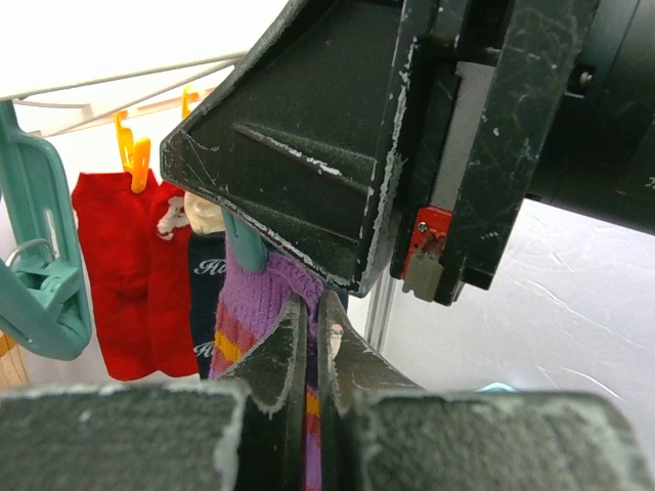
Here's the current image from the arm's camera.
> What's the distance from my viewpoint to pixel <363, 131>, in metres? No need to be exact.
Roughly 0.09 metres.
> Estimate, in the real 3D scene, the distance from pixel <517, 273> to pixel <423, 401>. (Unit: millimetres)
The distance is about 609 millimetres.
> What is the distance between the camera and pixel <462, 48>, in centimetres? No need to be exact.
I'd estimate 7 centimetres.
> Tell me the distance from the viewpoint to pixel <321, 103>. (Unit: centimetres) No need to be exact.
It's 9 centimetres away.
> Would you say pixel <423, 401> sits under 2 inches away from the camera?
yes
